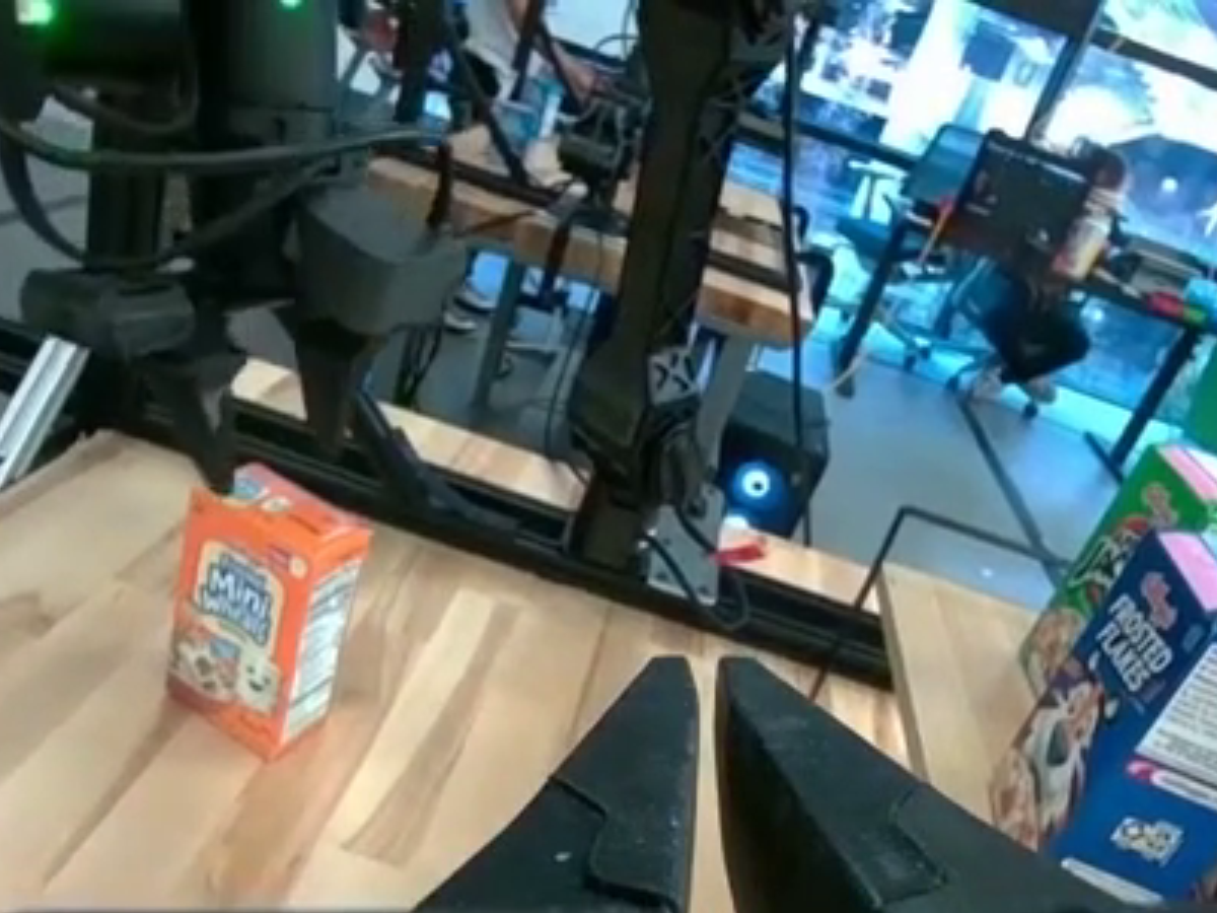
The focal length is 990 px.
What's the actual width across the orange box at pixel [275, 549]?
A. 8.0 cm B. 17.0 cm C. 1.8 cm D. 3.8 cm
A. 8.0 cm
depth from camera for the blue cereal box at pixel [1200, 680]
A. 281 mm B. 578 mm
A. 281 mm
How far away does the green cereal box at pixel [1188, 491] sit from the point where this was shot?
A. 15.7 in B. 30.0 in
A. 15.7 in
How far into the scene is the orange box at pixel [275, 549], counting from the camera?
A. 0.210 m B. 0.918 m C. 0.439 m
C. 0.439 m
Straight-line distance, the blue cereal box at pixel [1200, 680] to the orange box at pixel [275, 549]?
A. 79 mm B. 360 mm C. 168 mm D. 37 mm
B. 360 mm
